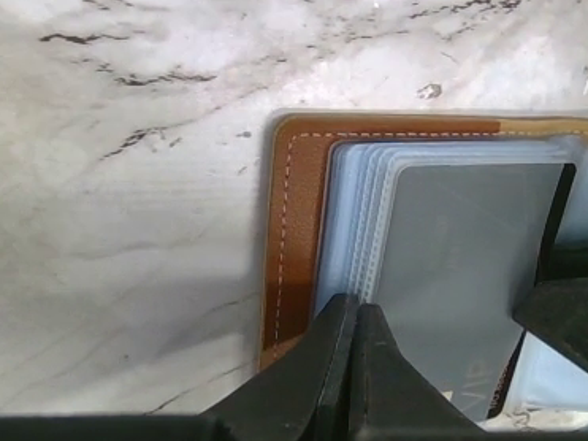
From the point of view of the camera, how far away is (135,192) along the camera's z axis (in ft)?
0.42

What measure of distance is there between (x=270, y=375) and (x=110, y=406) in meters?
0.07

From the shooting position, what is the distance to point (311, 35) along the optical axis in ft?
0.42

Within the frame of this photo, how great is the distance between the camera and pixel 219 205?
0.447 ft

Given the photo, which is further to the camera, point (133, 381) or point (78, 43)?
point (133, 381)

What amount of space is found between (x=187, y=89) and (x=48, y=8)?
2.6 centimetres

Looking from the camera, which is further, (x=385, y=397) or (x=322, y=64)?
(x=322, y=64)

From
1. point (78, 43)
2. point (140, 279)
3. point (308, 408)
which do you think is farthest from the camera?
point (140, 279)

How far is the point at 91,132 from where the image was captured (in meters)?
0.12

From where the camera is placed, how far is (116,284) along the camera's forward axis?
13.6 centimetres

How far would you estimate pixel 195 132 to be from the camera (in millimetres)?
127

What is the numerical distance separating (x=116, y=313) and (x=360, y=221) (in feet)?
0.19

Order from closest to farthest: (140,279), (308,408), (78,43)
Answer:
(308,408), (78,43), (140,279)

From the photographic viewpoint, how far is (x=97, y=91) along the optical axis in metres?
0.12

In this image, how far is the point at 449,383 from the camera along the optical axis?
171 mm

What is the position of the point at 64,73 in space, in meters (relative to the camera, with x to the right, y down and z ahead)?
(-0.039, -0.025, 0.114)

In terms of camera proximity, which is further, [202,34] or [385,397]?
[202,34]

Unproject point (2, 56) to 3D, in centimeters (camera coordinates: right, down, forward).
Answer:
(-4.8, -2.7, 11.0)

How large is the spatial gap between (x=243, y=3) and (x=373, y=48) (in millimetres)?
30

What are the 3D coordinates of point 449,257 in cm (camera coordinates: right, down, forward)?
(3.9, 0.9, 15.2)

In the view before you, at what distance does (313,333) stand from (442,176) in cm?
5.0

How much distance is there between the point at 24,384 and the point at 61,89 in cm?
6.4

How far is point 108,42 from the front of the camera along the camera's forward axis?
114 millimetres
